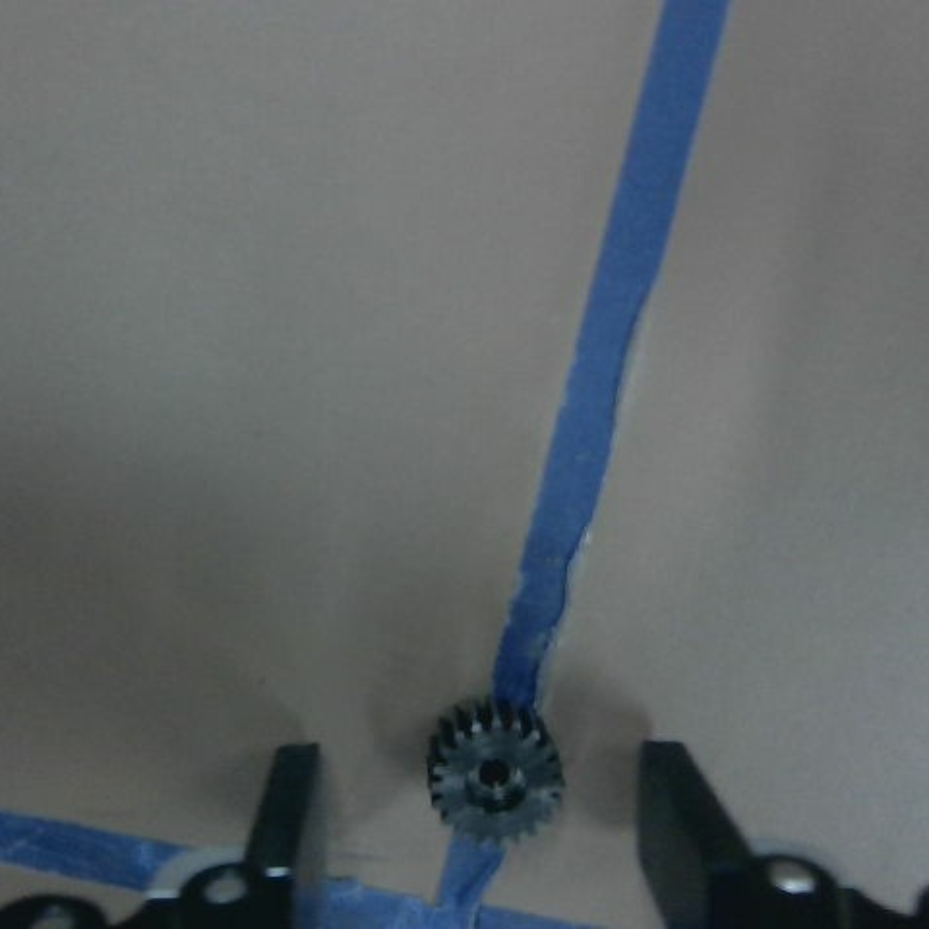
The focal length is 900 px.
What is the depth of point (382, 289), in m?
0.144
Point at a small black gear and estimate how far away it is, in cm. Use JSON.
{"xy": [492, 765], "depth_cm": 14.9}
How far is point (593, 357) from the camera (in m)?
0.146
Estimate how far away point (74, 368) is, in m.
0.145
